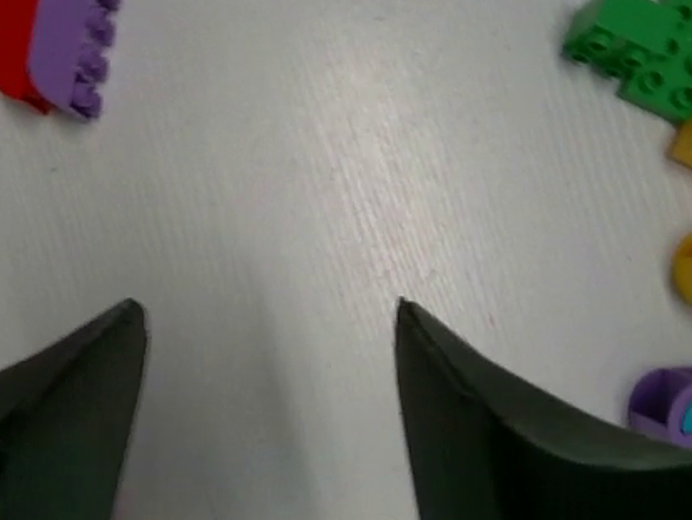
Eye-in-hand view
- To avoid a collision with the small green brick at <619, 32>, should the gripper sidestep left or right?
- left
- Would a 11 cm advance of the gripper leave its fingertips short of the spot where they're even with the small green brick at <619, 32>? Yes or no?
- yes
